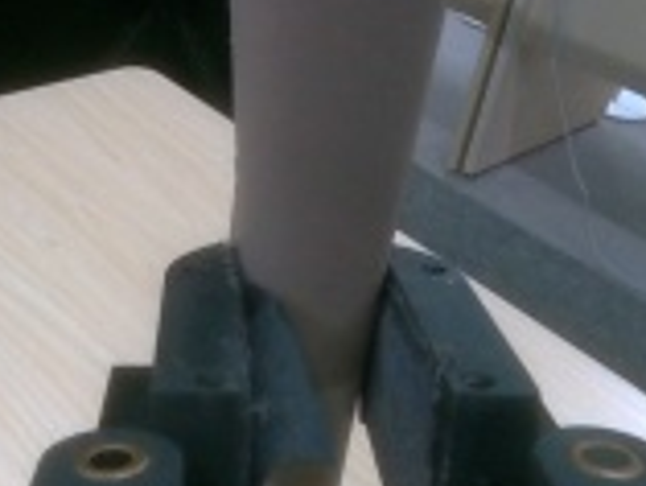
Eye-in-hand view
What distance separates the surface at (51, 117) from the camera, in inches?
26.7
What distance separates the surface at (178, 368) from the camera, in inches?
3.0
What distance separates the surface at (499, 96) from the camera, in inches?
86.0
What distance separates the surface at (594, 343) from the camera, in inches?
72.6
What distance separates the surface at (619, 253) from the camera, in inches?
84.1
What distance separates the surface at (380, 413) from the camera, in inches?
3.8
